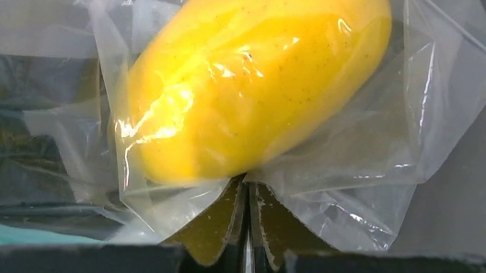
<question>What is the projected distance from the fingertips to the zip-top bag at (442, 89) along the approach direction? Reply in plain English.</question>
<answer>The along-axis distance from the fingertips to the zip-top bag at (442, 89) works out to 0.9 centimeters.</answer>
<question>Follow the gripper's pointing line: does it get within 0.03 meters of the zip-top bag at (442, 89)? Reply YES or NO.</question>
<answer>NO.</answer>
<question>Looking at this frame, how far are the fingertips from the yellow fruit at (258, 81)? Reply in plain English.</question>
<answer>The Euclidean distance from the gripper fingertips to the yellow fruit at (258, 81) is 5.8 centimeters.</answer>
